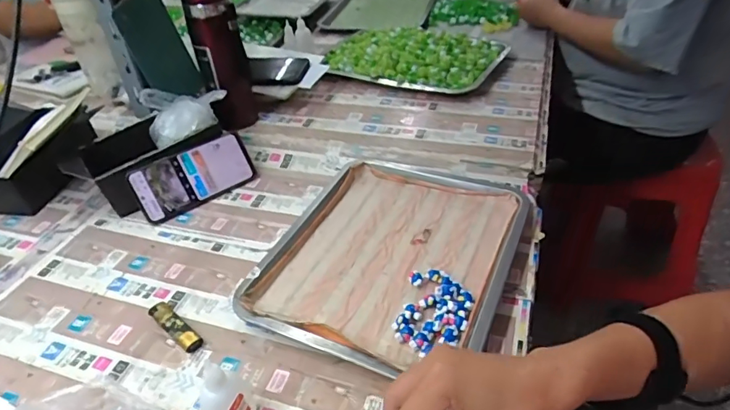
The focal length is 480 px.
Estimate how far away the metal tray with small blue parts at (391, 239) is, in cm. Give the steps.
Edges: (257, 264), (486, 341)
Actual span parallel to the image plane: about 29.2 cm
Span in the image = sqrt((486 - 257)^2 + (341 - 264)^2) = 242 px
Distance from the camera = focal length * actual span / span in the image = 480 * 29.2 / 242 = 57.9 cm
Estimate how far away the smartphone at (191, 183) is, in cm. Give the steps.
Edges: (138, 201), (247, 151)
Actual span parallel to the image plane: about 17.5 cm
Span in the image = sqrt((247 - 138)^2 + (201 - 151)^2) = 120 px
Distance from the camera = focal length * actual span / span in the image = 480 * 17.5 / 120 = 70.0 cm
